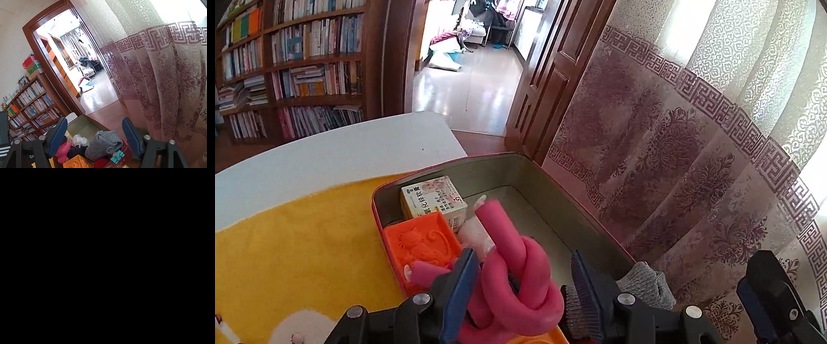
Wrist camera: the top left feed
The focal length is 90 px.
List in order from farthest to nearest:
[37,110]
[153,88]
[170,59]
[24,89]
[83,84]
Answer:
[83,84] → [37,110] → [24,89] → [153,88] → [170,59]

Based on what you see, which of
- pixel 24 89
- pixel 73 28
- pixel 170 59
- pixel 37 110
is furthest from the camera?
pixel 73 28

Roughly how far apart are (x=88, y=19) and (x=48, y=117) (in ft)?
5.081

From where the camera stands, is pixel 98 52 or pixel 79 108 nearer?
pixel 98 52

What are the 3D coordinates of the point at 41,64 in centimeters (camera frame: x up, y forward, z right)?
(33.6, 123.3, -96.1)

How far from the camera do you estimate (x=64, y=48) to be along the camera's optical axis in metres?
4.001

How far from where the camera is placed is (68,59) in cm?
407.7

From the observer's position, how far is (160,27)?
0.130 metres

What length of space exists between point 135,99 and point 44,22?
182.9 centimetres

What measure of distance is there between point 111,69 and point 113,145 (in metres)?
0.588

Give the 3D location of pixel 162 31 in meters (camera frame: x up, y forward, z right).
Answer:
(0.102, 0.131, 0.114)

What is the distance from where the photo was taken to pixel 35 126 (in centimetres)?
131.5

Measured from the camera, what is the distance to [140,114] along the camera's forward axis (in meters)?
0.731

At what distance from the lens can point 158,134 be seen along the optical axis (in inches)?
15.51

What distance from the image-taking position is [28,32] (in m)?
1.020

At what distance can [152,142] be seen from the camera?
0.200 ft

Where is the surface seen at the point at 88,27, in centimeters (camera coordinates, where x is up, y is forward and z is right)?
(41.4, 58.3, -9.8)

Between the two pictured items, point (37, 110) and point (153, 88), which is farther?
point (37, 110)

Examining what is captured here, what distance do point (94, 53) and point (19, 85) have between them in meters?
3.451

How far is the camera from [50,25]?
2167 mm

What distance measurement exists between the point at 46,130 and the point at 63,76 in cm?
152.4

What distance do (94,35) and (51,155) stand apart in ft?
2.239

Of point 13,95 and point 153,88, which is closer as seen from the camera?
point 153,88
